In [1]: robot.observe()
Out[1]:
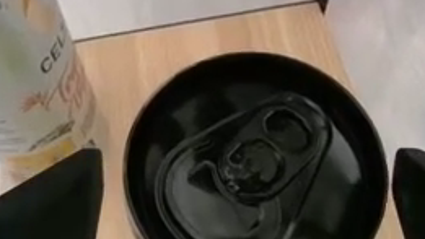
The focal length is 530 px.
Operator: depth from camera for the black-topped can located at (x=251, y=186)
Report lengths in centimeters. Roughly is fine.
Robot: 11 cm.
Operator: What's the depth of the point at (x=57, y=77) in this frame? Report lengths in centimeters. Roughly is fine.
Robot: 20 cm.
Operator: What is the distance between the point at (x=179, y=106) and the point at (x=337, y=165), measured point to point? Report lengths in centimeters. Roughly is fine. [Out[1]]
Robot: 4 cm.
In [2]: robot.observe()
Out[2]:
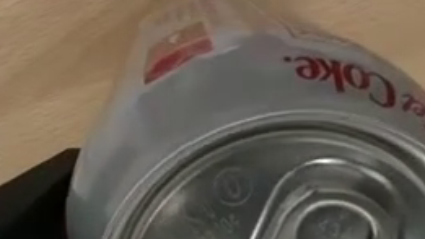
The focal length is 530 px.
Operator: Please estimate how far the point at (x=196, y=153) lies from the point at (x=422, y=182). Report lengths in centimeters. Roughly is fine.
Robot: 3 cm.
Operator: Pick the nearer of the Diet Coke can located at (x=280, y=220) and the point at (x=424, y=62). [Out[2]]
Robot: The Diet Coke can located at (x=280, y=220).
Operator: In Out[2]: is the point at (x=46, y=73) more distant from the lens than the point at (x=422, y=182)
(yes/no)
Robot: Yes.
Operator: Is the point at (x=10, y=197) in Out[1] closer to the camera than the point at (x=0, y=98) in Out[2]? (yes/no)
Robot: Yes.
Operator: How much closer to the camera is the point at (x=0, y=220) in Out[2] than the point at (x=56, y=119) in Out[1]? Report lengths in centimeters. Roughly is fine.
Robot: 14 cm.
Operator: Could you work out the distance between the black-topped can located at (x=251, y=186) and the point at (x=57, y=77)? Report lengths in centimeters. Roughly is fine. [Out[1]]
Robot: 12 cm.
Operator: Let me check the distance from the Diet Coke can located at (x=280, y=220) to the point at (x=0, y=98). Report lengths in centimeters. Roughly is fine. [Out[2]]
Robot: 14 cm.
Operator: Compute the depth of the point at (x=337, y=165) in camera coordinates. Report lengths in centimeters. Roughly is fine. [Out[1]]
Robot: 11 cm.
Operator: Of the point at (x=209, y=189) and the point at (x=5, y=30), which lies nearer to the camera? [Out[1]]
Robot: The point at (x=209, y=189).
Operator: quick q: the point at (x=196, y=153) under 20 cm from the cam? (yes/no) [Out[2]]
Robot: Yes.
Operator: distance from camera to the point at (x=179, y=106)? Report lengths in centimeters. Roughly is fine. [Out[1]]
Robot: 12 cm.
